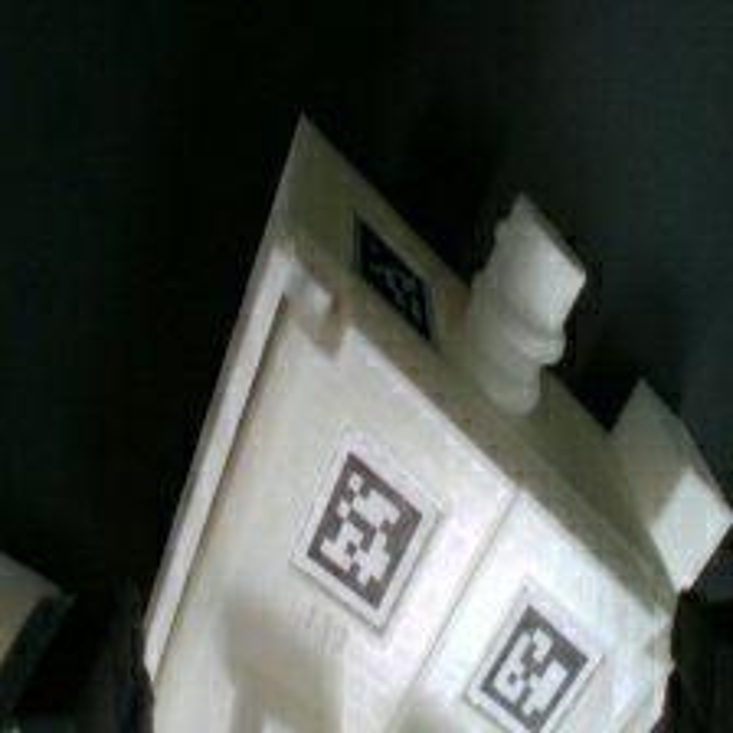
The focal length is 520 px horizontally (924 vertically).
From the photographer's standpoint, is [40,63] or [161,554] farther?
[161,554]

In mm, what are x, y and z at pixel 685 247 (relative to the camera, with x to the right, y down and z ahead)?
(99, -20, 164)

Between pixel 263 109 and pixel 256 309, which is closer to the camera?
pixel 256 309

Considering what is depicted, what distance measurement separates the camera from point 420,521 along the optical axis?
0.119m

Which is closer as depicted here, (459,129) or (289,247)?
(289,247)

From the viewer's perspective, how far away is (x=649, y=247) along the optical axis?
0.164 m

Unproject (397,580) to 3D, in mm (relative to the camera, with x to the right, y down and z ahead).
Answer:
(6, 30, 124)

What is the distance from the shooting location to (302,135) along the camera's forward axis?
0.464 ft

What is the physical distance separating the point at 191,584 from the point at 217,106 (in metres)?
0.075

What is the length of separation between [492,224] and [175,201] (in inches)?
3.80

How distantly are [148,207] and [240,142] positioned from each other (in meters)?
0.031

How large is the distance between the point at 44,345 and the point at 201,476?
9.0 cm

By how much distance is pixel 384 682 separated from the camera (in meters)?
0.133

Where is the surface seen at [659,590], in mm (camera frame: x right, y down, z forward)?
(75, 34, 135)

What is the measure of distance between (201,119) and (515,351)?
0.095 meters

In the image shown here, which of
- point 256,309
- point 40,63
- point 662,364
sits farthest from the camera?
point 662,364

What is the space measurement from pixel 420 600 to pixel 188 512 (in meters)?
0.055

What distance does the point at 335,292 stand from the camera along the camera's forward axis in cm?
10.7

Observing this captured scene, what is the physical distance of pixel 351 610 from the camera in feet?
0.414

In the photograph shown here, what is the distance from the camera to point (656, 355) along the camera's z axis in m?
0.174

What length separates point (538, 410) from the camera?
0.144 m

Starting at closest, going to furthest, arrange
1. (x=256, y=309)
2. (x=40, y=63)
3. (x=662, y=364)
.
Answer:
(x=256, y=309), (x=40, y=63), (x=662, y=364)

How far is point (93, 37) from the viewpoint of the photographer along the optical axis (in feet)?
0.467
